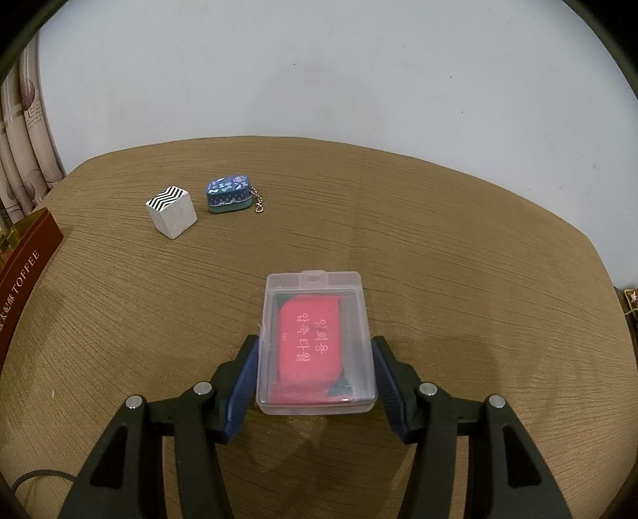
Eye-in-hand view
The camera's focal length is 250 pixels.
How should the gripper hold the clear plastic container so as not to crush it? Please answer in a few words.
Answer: Gently, by its opposite sides
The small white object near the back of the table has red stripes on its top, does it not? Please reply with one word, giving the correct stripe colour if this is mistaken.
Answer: Black
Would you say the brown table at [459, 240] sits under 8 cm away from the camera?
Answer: no
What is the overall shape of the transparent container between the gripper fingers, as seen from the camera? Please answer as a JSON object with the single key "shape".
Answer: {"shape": "rectangular"}
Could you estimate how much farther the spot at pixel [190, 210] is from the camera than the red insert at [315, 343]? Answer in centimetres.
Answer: 6.9 cm
